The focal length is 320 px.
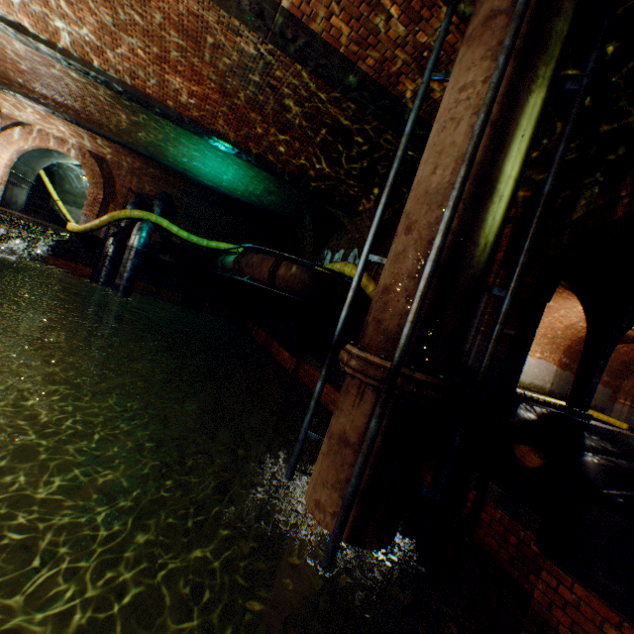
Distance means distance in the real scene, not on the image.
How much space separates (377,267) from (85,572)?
10.4 m

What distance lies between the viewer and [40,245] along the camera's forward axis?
13.3m

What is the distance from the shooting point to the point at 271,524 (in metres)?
3.66

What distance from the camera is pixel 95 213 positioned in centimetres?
1571

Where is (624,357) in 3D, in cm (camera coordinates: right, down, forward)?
(1807, 236, 1862)

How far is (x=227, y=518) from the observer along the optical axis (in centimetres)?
778

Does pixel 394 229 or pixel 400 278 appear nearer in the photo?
pixel 400 278

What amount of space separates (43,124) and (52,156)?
4.90 m

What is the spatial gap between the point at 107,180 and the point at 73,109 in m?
5.46

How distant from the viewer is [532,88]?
2.88 metres

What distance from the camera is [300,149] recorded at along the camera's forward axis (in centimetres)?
843

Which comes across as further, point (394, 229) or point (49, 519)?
point (394, 229)

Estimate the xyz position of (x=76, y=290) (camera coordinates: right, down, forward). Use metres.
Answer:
(-10.72, -1.17, 14.14)

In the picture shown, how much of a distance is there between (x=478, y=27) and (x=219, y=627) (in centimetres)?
913

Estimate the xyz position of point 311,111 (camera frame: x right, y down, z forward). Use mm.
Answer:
(-116, -4392, 6773)

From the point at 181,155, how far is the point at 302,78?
26.6 feet

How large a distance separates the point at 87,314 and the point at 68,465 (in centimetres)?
731

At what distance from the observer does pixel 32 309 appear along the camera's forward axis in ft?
44.6

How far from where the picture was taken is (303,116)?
23.2ft

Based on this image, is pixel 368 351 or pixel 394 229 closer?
pixel 368 351

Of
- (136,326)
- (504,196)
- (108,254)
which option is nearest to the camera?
(504,196)

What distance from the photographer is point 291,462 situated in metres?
3.65

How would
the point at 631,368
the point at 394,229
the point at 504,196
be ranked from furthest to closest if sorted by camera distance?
the point at 631,368 → the point at 394,229 → the point at 504,196
